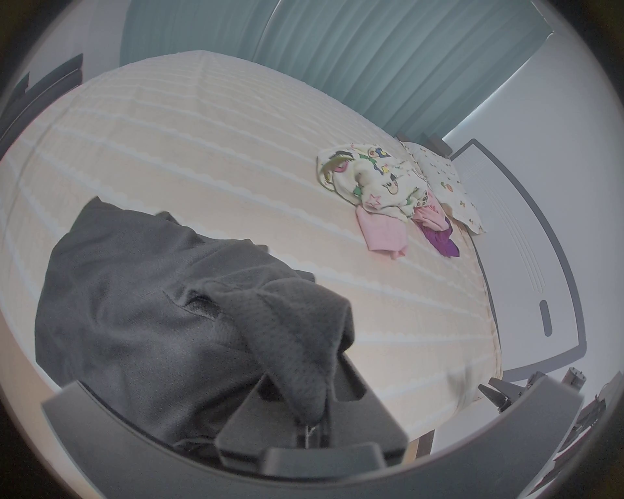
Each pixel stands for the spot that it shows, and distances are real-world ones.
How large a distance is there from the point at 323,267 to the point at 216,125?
324mm

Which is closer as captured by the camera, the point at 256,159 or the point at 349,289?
the point at 349,289

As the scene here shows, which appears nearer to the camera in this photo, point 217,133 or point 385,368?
point 385,368

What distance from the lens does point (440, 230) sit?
1.381 ft

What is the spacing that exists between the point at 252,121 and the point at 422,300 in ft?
1.719

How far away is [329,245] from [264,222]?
9.5 cm

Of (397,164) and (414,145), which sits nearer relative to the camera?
(397,164)

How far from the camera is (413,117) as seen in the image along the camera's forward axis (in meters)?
1.078

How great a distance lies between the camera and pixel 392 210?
284 mm

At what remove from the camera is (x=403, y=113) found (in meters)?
1.067

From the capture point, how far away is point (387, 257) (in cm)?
29.9

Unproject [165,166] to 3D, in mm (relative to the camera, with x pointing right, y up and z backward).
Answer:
(-199, 114, -172)

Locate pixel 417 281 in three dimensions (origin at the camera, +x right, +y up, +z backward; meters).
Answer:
(0.223, -0.067, -0.314)

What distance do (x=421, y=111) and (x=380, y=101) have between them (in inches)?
15.23

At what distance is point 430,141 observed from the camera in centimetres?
113.5

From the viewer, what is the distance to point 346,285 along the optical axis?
225 mm

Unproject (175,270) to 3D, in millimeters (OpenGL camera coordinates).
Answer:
(-113, -18, -119)

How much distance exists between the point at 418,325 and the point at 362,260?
16.6cm

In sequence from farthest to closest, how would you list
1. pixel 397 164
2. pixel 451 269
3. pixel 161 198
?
pixel 451 269 > pixel 397 164 > pixel 161 198

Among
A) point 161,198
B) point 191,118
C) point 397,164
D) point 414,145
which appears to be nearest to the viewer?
point 161,198

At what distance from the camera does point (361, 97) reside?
1.006 m

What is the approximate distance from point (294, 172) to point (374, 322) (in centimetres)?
27.3

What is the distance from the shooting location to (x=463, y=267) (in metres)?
0.522
